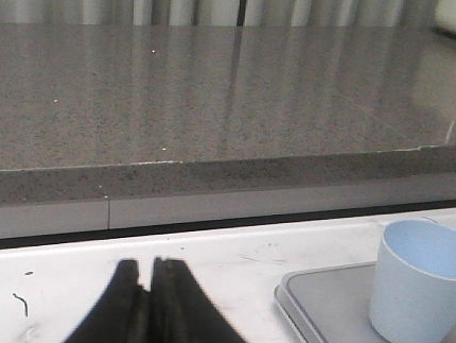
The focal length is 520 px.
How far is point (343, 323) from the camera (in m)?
0.435
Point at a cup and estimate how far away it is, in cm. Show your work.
Pixel: (431, 259)
Opposite edges: (381, 334), (451, 229)
Size in pixels = sqrt((451 - 381)^2 + (334 - 229)^2) = 126 px
True size ≈ 10.0 cm
Depth = focal length * true size / size in pixels = 520 * 10.0 / 126 = 41.3 cm
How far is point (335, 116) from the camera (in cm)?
69.3
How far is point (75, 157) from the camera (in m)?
0.548
